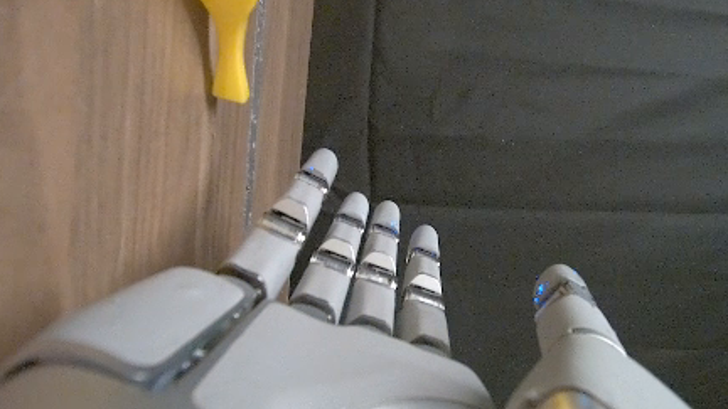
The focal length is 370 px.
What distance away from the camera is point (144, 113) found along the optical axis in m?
0.131

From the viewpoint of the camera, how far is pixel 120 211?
0.122 meters

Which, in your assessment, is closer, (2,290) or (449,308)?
(2,290)

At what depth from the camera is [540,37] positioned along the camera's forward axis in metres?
0.536

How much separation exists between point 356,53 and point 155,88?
420mm

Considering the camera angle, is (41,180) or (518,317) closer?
(41,180)

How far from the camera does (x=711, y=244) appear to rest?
58.4 cm

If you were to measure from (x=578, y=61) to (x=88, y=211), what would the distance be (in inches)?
24.28

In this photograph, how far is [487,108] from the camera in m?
0.541

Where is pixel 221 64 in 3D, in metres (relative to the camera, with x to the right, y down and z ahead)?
(-0.060, -0.055, 0.176)

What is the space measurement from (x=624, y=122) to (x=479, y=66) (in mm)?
247

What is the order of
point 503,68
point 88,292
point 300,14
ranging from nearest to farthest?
point 88,292
point 300,14
point 503,68

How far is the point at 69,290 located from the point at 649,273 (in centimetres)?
74.2

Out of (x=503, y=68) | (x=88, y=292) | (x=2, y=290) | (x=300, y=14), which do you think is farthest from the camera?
(x=503, y=68)

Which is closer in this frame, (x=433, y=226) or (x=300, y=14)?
(x=300, y=14)

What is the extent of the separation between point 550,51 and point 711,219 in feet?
1.294

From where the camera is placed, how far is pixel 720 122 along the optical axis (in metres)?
0.563

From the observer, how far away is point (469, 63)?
1.751 ft

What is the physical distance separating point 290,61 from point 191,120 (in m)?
0.233

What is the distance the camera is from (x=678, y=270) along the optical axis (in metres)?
0.585

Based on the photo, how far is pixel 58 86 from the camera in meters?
0.094

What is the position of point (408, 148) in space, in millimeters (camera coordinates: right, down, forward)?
(67, -72, 540)

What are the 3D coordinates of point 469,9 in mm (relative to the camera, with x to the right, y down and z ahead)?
(148, -246, 527)
